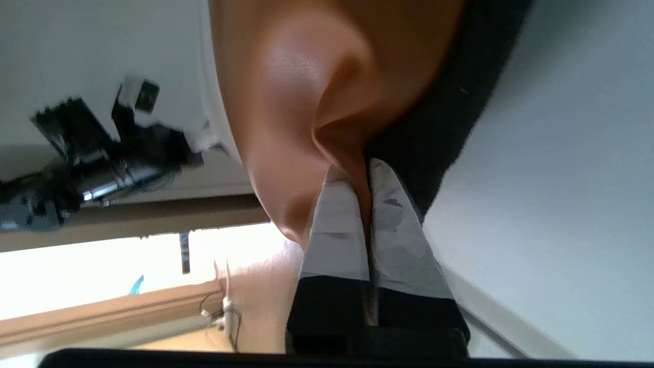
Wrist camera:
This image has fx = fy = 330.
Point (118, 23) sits 19 in from the camera.
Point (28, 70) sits 18 in from the camera.
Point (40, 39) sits 17 in from the camera.
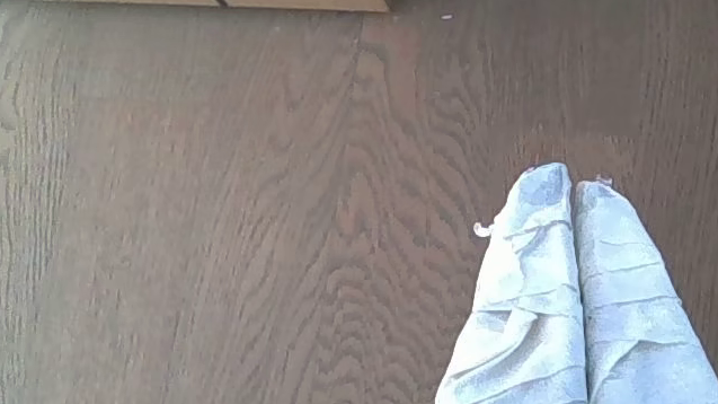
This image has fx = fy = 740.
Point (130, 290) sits 28 in from the camera.
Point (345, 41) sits 28 in from the camera.
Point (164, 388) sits 27 in from the camera.
